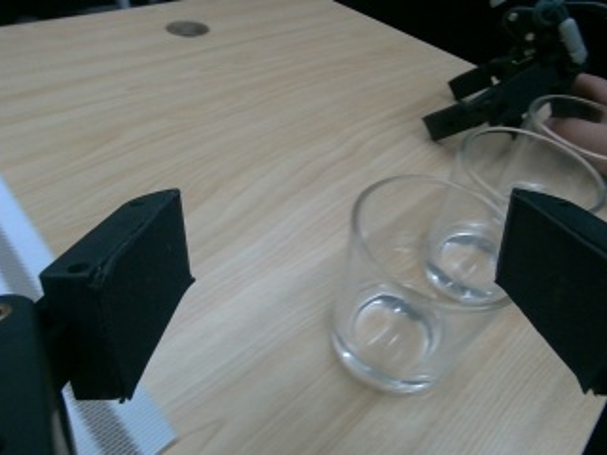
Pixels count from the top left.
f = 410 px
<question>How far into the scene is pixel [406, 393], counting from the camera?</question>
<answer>I'd estimate 200 mm.</answer>
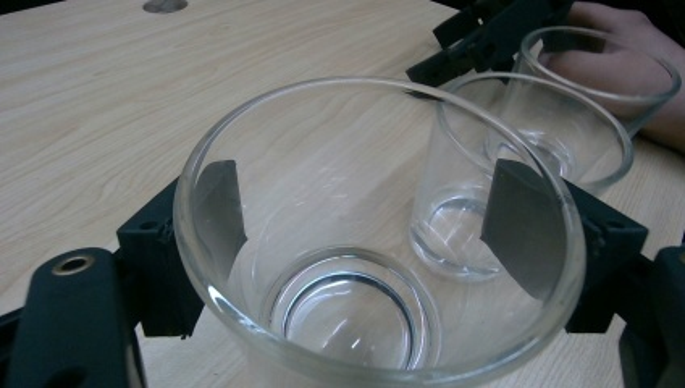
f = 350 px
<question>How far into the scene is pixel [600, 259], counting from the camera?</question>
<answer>I'd estimate 72 mm.</answer>
